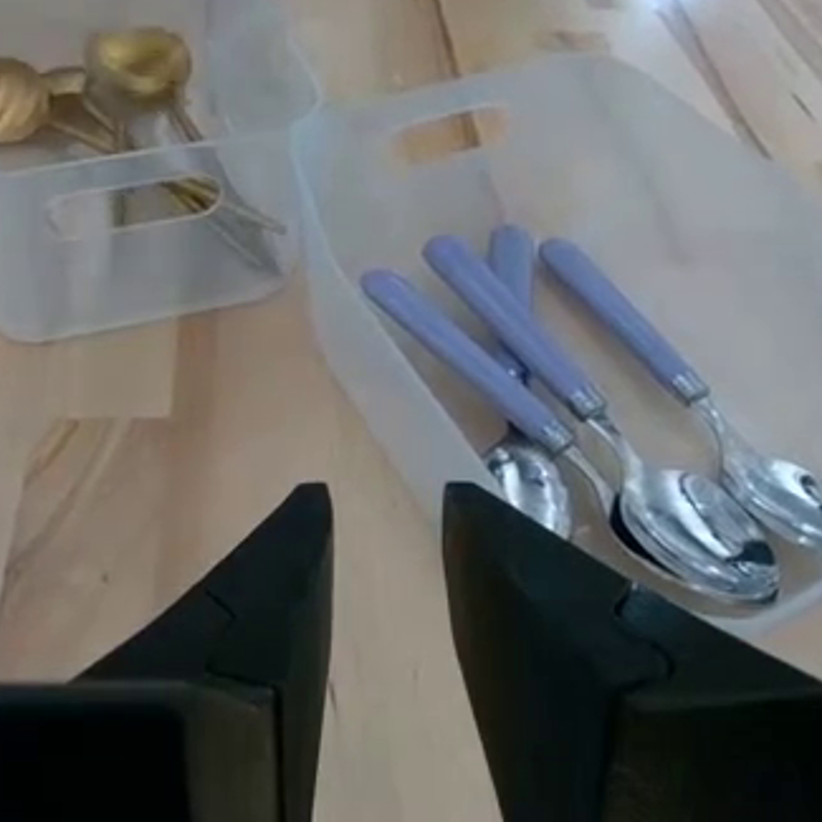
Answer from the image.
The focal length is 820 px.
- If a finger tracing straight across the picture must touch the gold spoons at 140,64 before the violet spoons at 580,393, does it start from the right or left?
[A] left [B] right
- [A]
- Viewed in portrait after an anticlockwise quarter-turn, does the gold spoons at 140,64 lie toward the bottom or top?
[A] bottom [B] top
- [A]
